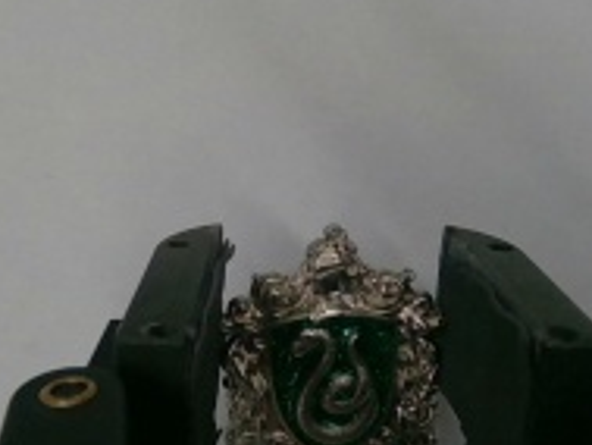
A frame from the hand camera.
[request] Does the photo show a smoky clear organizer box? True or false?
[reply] False.
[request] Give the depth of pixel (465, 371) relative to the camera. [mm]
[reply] 85 mm.
